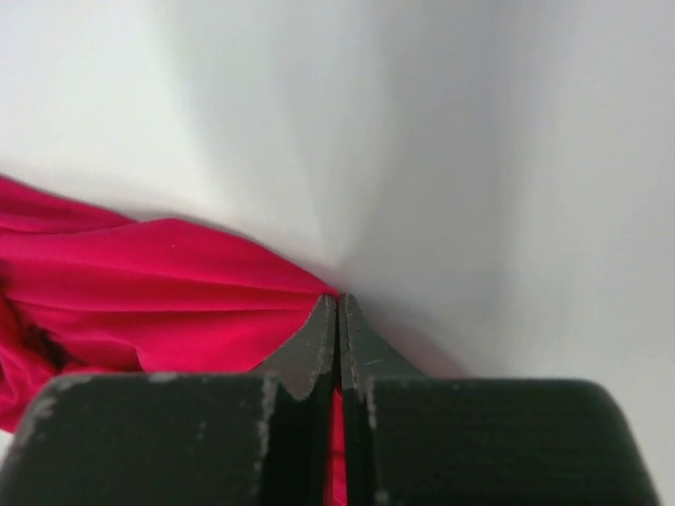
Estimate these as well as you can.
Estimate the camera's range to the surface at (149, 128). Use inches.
6.2
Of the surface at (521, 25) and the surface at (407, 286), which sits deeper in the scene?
surface at (407, 286)
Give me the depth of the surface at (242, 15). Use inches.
4.9
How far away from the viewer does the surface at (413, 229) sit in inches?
5.0
